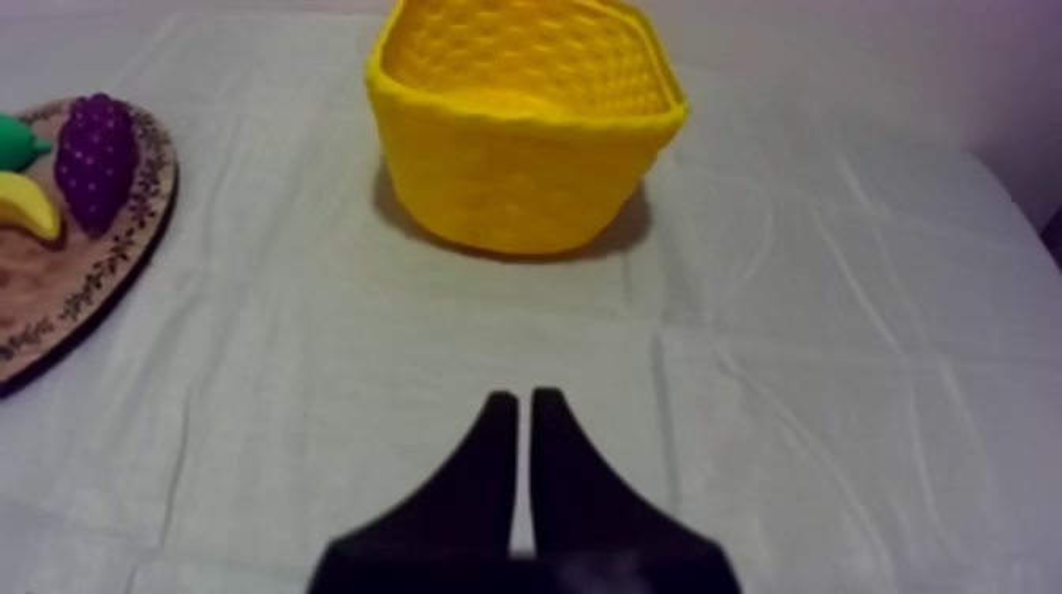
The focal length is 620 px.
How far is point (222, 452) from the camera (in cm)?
25.1
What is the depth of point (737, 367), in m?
0.343
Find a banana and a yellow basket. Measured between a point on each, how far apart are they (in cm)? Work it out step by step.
Banana: at (27, 210), depth ~ 28.5 cm
Yellow basket: at (517, 160), depth ~ 30.3 cm
Gap across the image ~ 31.7 cm
Depth gap = 30.3 - 28.5 = 1.8 cm
Total distance = sqrt(gap across the image**2 + depth gap**2) = sqrt(31.7**2 + 1.8**2) = 31.8 cm
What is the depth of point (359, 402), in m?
0.285
